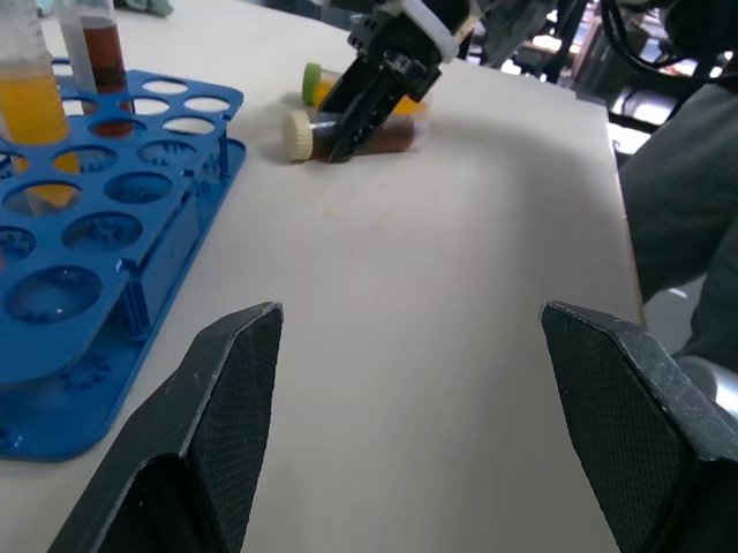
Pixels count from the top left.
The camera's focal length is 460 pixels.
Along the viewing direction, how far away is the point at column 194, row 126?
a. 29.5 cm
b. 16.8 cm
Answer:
a
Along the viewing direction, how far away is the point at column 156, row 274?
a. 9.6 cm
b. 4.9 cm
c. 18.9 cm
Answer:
c
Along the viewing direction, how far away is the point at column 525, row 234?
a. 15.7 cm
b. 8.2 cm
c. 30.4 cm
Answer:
c
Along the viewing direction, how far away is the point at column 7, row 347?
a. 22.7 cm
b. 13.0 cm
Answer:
b
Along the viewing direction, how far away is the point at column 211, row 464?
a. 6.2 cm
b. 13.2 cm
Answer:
a
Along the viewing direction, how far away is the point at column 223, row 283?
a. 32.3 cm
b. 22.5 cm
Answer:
b
